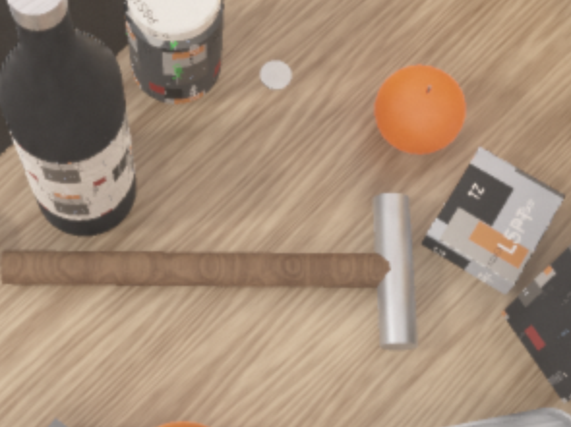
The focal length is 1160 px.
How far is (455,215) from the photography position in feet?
2.782

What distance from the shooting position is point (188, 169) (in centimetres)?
87.5

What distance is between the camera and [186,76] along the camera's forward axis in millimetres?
841

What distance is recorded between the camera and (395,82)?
852 millimetres

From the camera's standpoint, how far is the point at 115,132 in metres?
0.711

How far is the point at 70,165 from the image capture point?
0.713 m

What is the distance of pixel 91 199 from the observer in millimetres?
780

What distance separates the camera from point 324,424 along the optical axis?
822 millimetres

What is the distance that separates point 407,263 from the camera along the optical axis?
2.749 ft
